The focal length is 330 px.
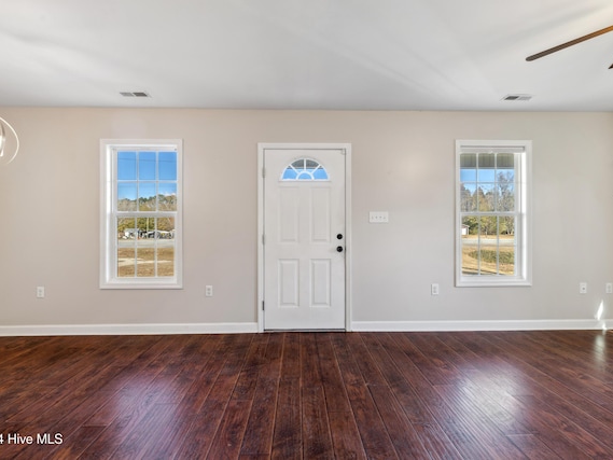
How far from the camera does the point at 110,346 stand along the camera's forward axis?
338 centimetres

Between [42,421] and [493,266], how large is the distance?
437 centimetres

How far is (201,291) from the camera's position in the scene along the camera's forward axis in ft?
12.5

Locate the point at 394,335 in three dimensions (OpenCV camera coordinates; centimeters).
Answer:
(98, 117, 368)

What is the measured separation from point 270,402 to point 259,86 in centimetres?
270

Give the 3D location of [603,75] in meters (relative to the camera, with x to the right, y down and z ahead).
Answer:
(2.62, -1.36, 2.92)

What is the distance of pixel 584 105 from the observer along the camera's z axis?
363 cm

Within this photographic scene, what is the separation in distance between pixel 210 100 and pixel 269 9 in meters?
1.69

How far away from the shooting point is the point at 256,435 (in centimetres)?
191

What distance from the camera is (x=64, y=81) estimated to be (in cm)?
306

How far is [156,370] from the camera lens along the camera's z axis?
2808 mm

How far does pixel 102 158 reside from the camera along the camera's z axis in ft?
12.4

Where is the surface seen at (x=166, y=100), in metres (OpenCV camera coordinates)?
(-1.48, -1.37, 3.55)

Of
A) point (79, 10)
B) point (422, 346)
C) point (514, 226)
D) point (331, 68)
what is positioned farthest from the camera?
point (514, 226)

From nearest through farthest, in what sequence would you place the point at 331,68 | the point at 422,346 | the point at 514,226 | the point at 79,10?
the point at 79,10 → the point at 331,68 → the point at 422,346 → the point at 514,226

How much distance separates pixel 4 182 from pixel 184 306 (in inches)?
93.9

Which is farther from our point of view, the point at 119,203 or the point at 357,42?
the point at 119,203

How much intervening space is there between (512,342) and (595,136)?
2.60m

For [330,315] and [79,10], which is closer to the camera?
[79,10]

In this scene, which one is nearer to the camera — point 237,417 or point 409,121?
point 237,417

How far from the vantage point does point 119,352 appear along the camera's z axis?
321 cm

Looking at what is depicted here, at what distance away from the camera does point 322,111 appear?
3.84 m

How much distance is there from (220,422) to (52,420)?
104 centimetres
